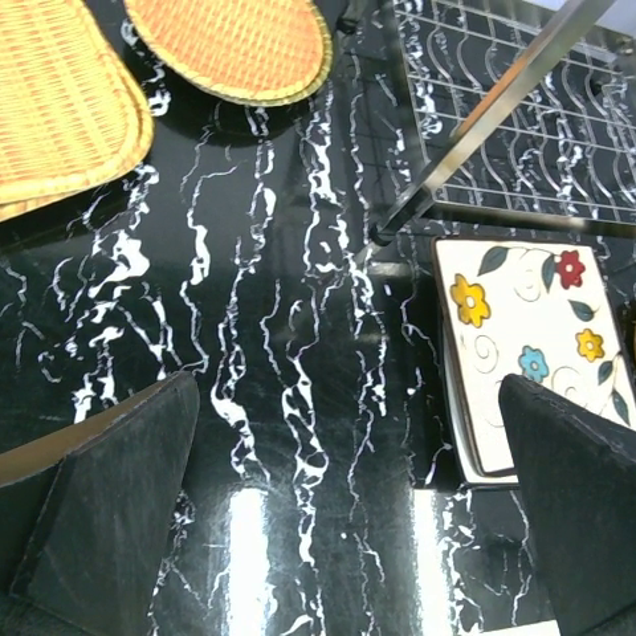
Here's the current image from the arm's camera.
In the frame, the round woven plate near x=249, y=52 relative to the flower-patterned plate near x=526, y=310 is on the left.
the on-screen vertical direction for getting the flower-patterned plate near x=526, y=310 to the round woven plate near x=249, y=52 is up
